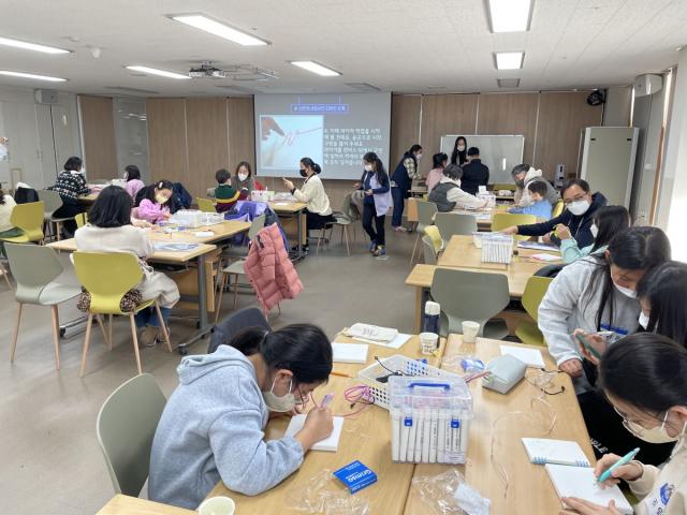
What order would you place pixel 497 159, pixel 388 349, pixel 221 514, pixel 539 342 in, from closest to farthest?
pixel 221 514 → pixel 388 349 → pixel 539 342 → pixel 497 159

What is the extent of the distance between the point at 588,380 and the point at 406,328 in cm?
228

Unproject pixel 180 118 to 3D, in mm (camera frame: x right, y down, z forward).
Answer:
(-4034, -3448, 12109)

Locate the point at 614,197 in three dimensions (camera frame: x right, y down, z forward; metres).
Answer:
(4.66, -1.02, 8.40)

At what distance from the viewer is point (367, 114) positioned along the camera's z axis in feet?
33.7

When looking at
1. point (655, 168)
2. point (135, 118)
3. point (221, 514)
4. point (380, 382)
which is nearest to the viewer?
point (221, 514)

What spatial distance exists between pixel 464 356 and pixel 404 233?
7.16 meters

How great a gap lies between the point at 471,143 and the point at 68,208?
24.2ft

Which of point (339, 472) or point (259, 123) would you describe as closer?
point (339, 472)

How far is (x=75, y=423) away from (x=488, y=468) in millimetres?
2473

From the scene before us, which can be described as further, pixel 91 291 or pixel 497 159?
pixel 497 159

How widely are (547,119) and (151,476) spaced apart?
999cm

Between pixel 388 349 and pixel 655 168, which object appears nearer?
pixel 388 349

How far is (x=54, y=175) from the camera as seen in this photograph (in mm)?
10992

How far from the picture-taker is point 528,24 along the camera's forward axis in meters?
4.39

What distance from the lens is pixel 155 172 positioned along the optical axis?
41.2 ft

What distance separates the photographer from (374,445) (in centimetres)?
150

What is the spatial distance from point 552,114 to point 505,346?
8706 mm

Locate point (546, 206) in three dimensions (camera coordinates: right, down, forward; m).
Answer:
(2.25, -0.56, 5.40)

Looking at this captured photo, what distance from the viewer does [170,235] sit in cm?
445

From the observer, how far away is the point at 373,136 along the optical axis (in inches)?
408

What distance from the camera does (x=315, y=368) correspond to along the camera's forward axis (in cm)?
143

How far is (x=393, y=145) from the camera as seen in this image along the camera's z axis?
10.7 m
